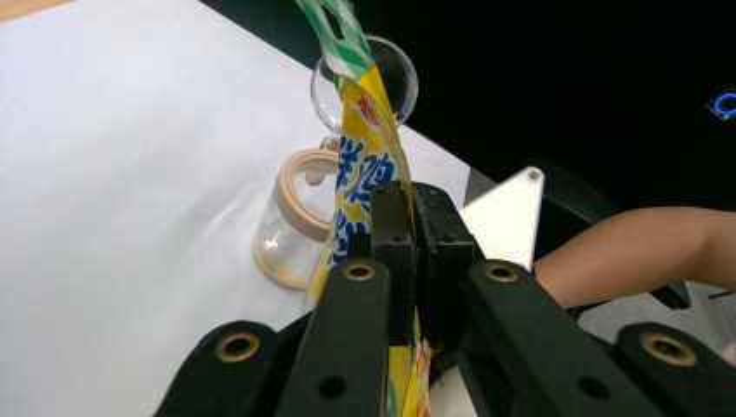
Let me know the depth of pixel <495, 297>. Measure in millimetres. 65 mm.
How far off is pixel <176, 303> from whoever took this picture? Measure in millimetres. 277 mm.
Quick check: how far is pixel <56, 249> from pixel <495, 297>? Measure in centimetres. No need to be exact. 31 cm.
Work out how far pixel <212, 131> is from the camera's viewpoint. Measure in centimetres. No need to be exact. 39 cm.
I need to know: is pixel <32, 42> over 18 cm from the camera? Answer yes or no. Yes.
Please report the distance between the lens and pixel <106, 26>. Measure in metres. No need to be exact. 0.41 m.
